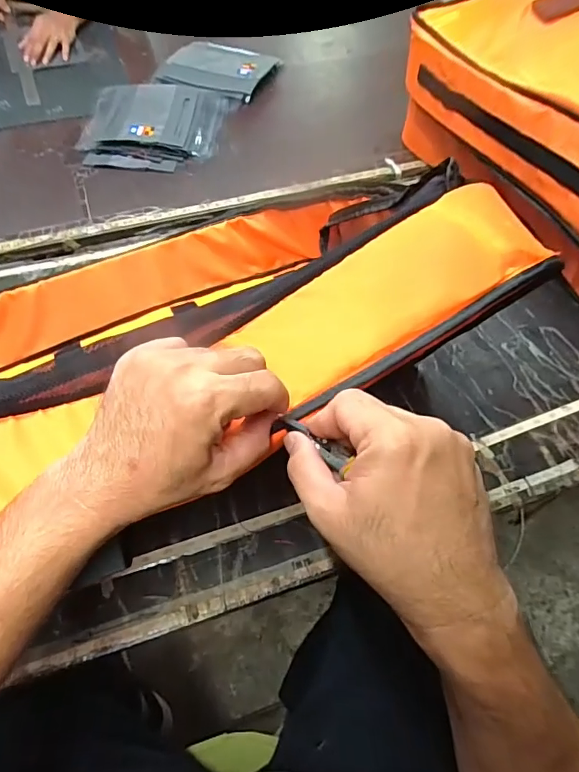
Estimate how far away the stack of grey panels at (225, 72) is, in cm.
107.4
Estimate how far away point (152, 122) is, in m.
0.94
